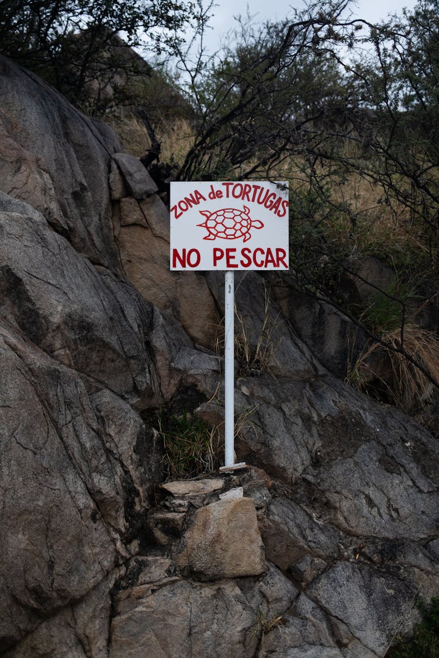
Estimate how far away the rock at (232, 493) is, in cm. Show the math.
Endpoints: (219, 495), (243, 492)
True size ~ 16.8 cm
Size in pixels = sqrt((243 - 219)**2 + (495 - 492)**2) = 24 px
Focal length ~ 630 px
Distance from the camera = focal length * true size / size in pixels = 630 * 16.8 / 24 = 441.0 cm
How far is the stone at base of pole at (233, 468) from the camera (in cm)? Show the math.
Endpoints: (219, 471), (247, 465)
True size ~ 20.8 cm
Size in pixels = sqrt((247 - 219)**2 + (471 - 465)**2) = 29 px
Distance from the camera = focal length * true size / size in pixels = 630 * 20.8 / 29 = 451.9 cm
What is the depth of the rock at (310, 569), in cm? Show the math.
Endpoints: (295, 580), (321, 558)
True size ~ 23.6 cm
Size in pixels = sqrt((321 - 295)**2 + (580 - 558)**2) = 34 px
Distance from the camera = focal length * true size / size in pixels = 630 * 23.6 / 34 = 437.3 cm
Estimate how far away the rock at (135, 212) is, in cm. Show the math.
Endpoints: (129, 197), (129, 225)
True size ~ 26.3 cm
Size in pixels = 225 - 197 = 28 px
Distance from the camera = focal length * true size / size in pixels = 630 * 26.3 / 28 = 591.8 cm
